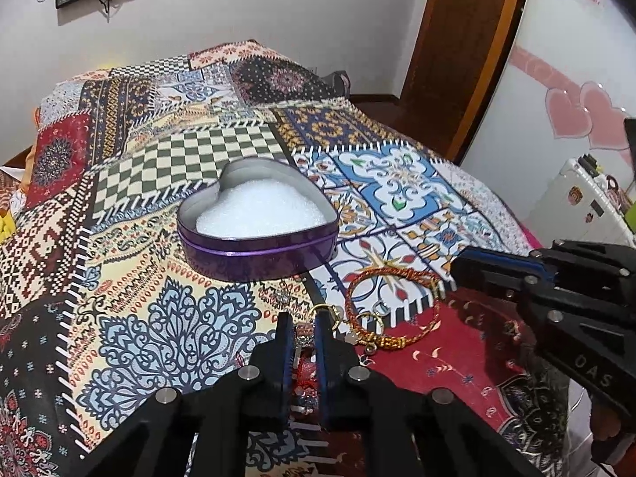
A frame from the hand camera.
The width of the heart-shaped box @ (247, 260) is 0.10 m.
